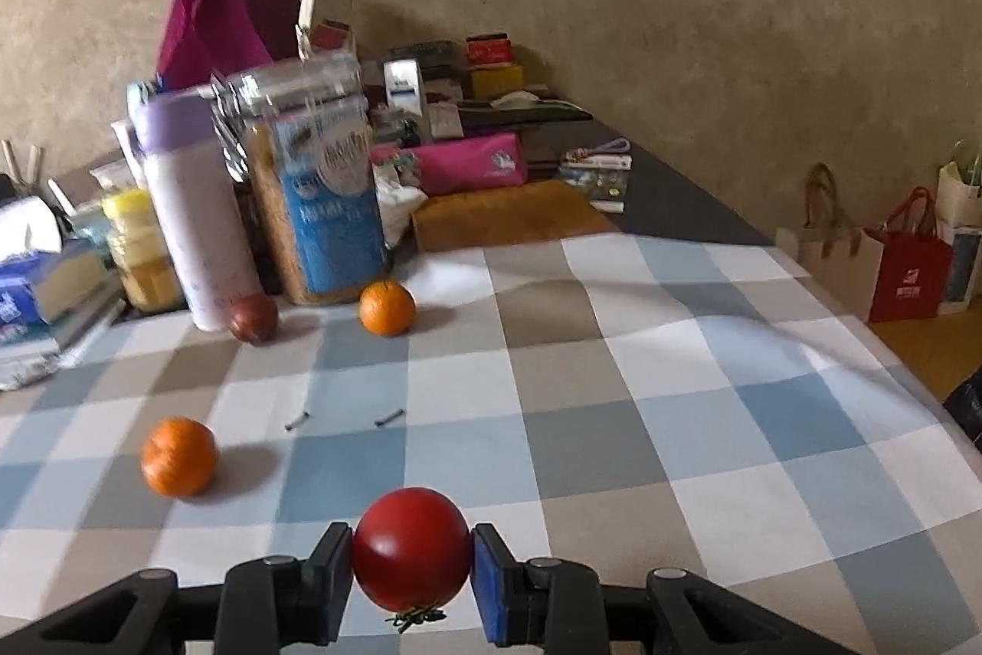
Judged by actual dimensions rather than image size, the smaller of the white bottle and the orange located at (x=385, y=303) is the orange.
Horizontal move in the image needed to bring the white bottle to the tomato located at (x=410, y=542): right.
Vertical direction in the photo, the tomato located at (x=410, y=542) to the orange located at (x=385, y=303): up.
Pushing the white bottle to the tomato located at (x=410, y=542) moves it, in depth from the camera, closer
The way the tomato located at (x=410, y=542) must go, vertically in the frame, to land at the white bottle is up.
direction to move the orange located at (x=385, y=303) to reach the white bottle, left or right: left
